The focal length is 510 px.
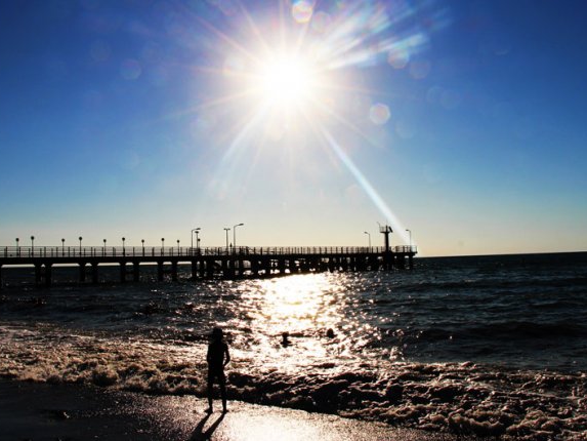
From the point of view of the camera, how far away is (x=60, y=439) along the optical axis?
807 centimetres

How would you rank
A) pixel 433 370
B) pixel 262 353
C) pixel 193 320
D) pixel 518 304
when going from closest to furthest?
pixel 433 370 → pixel 262 353 → pixel 193 320 → pixel 518 304

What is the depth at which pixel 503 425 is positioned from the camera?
9463mm

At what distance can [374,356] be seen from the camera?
56.7ft

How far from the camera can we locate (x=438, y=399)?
11238 mm

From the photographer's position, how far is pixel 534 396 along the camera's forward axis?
1140cm

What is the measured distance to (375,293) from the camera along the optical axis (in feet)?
153

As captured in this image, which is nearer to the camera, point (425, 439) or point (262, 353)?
point (425, 439)

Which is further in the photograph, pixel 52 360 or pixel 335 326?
pixel 335 326

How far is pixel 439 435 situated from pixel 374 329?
14.7 m

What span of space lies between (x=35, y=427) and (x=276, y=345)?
1130 cm

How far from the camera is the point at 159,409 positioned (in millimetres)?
10037

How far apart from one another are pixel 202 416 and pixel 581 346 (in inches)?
594

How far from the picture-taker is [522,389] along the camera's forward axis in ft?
39.5

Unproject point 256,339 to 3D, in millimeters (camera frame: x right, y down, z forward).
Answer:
(-1498, 4852, 20781)

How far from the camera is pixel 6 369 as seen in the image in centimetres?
1361

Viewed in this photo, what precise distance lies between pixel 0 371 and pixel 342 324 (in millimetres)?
15845

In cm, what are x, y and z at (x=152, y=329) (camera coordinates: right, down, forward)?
(-668, 517, 2417)

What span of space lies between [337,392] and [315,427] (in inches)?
104

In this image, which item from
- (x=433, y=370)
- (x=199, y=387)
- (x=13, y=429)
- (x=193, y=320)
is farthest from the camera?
(x=193, y=320)

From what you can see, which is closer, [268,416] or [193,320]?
[268,416]

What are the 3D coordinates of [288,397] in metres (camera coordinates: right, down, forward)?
(-0.11, 3.86, 11.18)

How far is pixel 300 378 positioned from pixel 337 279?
209 feet
